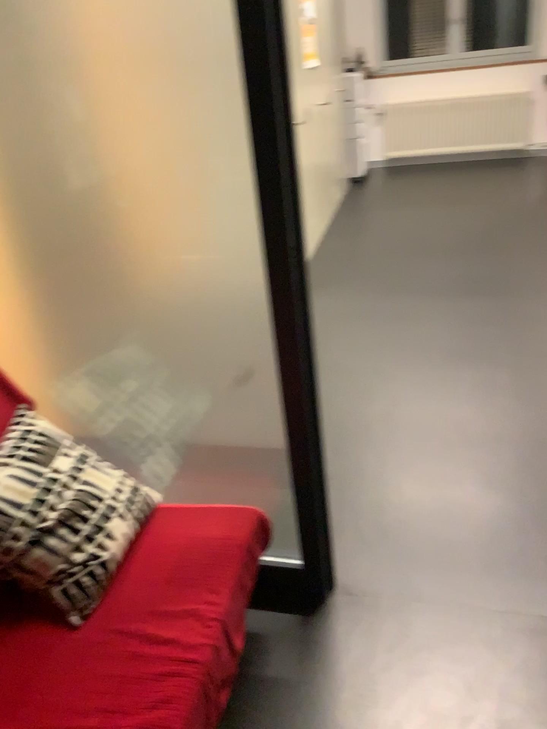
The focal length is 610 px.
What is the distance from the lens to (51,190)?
1444 mm

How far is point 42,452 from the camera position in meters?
1.51

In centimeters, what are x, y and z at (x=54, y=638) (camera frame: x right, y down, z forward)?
(-48, 61, 133)

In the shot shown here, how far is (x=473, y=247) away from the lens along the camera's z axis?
4.32 m

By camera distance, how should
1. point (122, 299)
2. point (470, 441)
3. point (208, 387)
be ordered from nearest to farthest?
point (122, 299) → point (208, 387) → point (470, 441)

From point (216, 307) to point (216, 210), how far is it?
239 millimetres

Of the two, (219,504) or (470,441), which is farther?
(470,441)

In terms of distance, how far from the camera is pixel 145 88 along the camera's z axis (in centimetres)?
127

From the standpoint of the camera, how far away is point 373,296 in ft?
12.3

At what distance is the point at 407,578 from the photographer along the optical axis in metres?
1.82

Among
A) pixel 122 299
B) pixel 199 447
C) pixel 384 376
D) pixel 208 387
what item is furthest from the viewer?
pixel 384 376

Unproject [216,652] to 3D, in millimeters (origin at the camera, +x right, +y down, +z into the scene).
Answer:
(-115, 609, 1256)

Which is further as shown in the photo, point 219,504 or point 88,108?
point 219,504

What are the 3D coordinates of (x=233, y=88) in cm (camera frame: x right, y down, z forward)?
(-8, -54, 123)

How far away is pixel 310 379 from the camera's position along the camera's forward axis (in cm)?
148

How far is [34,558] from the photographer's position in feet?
4.51

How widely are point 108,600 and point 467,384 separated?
1.88 metres

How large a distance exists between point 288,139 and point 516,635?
1.38 meters

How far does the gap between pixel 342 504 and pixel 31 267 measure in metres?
1.25

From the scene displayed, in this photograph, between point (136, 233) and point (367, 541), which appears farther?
point (367, 541)

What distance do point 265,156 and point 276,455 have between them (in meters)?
0.89

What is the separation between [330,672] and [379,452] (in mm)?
943

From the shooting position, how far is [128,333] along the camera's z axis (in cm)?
161
